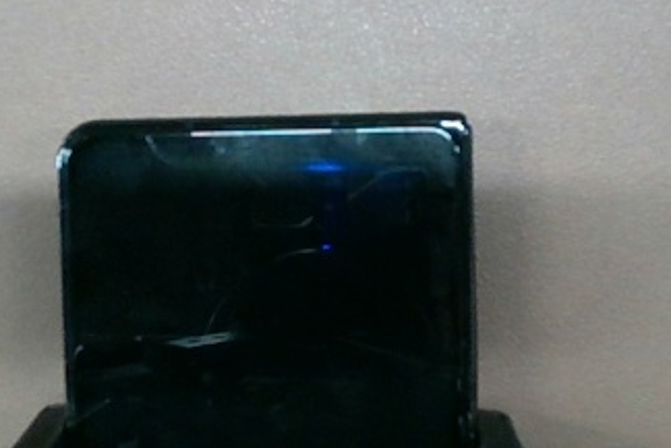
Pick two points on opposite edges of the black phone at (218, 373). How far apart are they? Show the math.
Real span: about 6.9 cm
Edge pixels: (66, 377), (474, 367)
Span in pixels = sqrt((474 - 66)^2 + (377 - 367)^2) = 408 px
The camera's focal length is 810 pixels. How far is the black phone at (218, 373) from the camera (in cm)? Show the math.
Depth = focal length * real span / span in pixels = 810 * 6.9 / 408 = 13.7 cm
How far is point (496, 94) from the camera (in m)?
0.145
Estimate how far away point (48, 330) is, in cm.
14.8
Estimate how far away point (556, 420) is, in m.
0.148
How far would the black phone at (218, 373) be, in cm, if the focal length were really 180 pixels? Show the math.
Depth = focal length * real span / span in pixels = 180 * 6.9 / 408 = 3.0 cm
